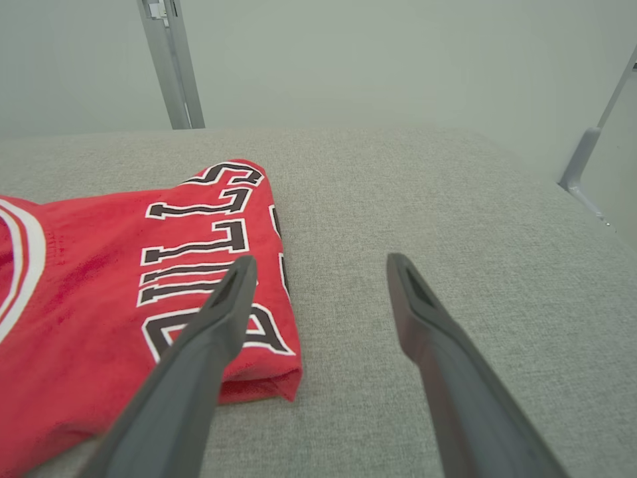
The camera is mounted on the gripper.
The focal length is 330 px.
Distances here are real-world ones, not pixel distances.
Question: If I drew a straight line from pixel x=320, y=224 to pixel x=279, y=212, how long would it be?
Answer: Approximately 0.036 m

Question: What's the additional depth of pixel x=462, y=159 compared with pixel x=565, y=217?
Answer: Approximately 0.073 m

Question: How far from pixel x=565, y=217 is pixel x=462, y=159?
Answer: Approximately 0.114 m

